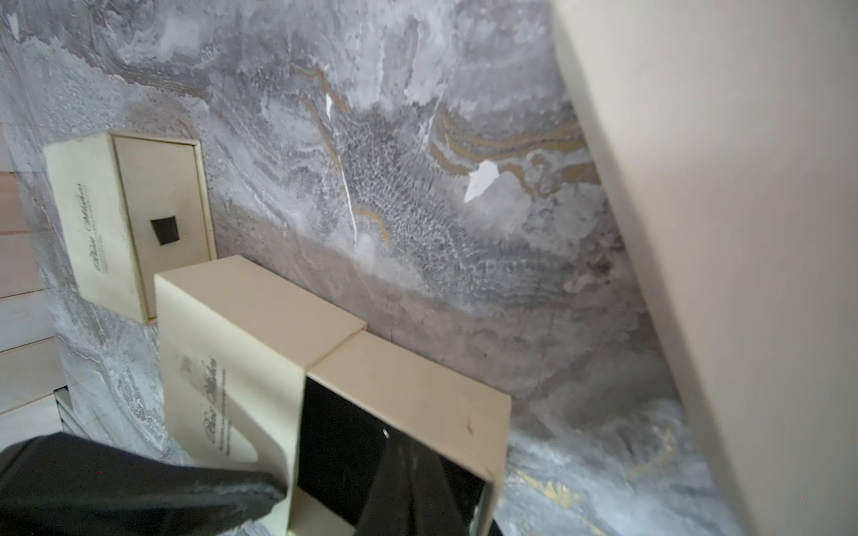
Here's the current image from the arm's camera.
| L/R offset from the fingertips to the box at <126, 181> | 12.2 centimetres left |
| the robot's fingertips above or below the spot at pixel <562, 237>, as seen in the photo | below |
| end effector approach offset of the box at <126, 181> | 6.5 centimetres |
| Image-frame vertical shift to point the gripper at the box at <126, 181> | up |
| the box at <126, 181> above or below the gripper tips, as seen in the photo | above |
